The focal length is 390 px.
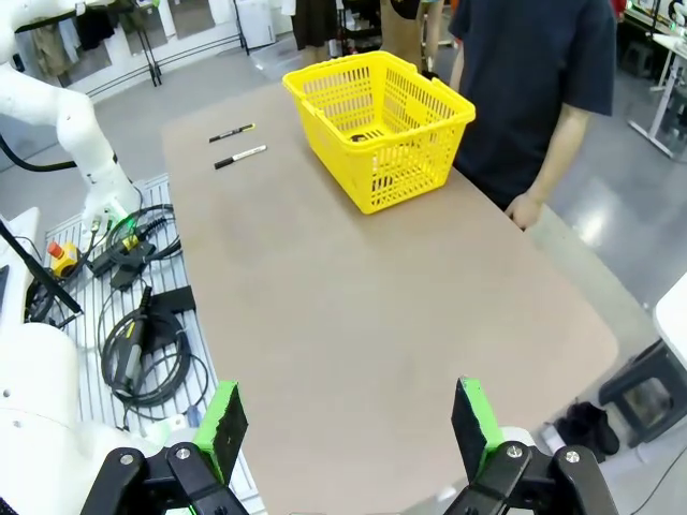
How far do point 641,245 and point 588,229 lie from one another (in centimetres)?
36.5

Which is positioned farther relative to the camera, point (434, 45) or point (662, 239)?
point (434, 45)

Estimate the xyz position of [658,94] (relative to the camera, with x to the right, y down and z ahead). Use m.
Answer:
(3.459, -1.910, 2.945)

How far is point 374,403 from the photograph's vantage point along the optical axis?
52.0 cm

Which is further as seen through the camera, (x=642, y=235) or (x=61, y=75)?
(x=61, y=75)

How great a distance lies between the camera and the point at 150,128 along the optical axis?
2.79m

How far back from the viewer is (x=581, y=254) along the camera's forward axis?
1.75 metres

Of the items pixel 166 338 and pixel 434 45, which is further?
pixel 434 45

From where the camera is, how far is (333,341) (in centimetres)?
58.5

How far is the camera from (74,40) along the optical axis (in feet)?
8.59

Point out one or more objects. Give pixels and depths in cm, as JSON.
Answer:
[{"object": "basket", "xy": [376, 113], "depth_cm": 89.9}]

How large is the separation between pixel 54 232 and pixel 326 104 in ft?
3.24

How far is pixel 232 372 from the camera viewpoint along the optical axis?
0.57 metres

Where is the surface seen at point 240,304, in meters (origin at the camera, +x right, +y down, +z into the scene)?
(-0.173, 0.060, 0.643)

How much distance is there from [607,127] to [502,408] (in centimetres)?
307.5

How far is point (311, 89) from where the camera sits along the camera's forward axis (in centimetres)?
80.4

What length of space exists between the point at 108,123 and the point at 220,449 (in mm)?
3852

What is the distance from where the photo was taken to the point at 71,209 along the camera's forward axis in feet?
7.46
